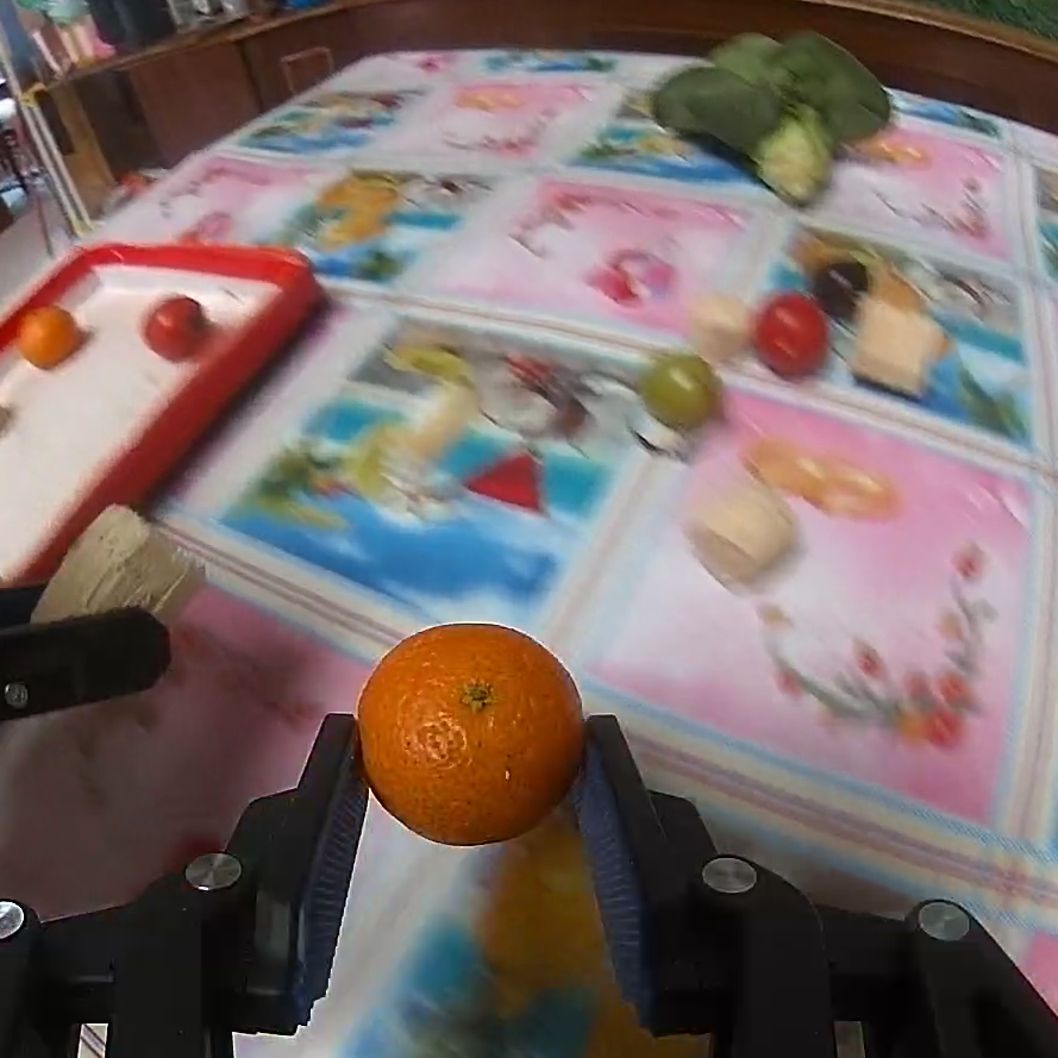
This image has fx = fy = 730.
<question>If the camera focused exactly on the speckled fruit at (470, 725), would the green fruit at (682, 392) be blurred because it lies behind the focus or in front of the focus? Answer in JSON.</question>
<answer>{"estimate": "behind the focus"}</answer>
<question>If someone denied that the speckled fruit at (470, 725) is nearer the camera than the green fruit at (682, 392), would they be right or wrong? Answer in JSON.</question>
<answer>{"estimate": "wrong"}</answer>
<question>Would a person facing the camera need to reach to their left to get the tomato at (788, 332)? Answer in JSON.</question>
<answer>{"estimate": "yes"}</answer>
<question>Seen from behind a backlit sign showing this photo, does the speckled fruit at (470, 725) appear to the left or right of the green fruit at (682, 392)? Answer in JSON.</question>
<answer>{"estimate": "right"}</answer>
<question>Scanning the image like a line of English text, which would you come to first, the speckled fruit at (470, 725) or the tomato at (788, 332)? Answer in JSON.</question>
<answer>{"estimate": "the speckled fruit"}</answer>
